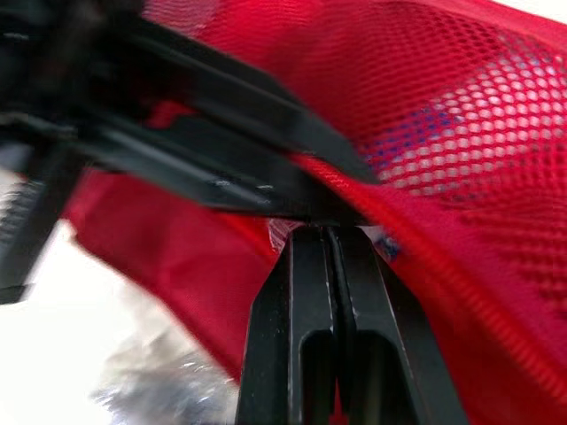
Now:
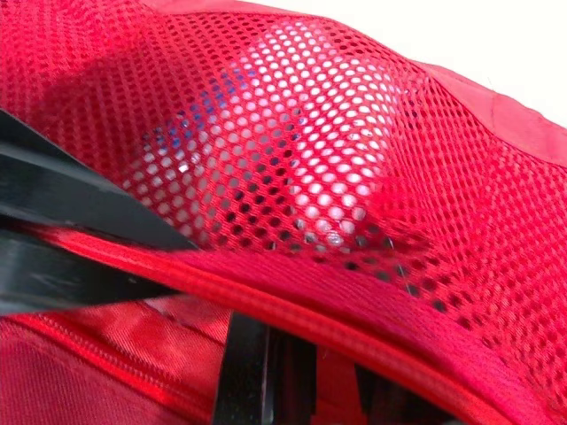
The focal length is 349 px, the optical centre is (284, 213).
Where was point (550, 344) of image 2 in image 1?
out of view
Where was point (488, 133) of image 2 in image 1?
out of view
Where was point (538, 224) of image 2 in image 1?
out of view
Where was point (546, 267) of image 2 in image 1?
out of view
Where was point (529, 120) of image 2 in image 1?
out of view
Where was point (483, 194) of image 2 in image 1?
out of view
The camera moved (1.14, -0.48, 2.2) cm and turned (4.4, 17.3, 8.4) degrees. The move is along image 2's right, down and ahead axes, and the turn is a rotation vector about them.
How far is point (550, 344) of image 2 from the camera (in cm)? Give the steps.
Same point in image 1: out of view, so can't triangulate
Estimated depth ≈ 8.9 cm
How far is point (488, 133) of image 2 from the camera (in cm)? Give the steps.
Same point in image 1: out of view, so can't triangulate
Estimated depth ≈ 13.6 cm
